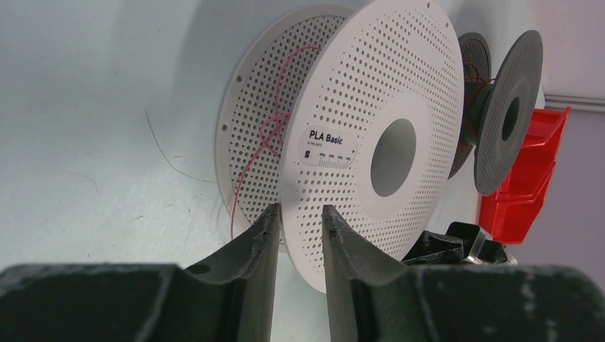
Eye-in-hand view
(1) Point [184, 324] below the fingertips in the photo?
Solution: Yes.
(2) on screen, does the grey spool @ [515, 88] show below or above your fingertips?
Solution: In the camera image, the grey spool @ [515, 88] is above the fingertips.
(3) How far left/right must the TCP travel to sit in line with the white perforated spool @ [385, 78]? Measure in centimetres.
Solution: It comes to 4.8 cm to the right.
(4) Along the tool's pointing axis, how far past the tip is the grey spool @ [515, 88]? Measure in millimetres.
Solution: Approx. 210 mm.
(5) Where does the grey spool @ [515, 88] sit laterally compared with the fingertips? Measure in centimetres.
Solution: Approximately 24.0 cm to the right.
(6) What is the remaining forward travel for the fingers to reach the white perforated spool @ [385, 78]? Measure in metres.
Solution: The white perforated spool @ [385, 78] is 0.072 m ahead.
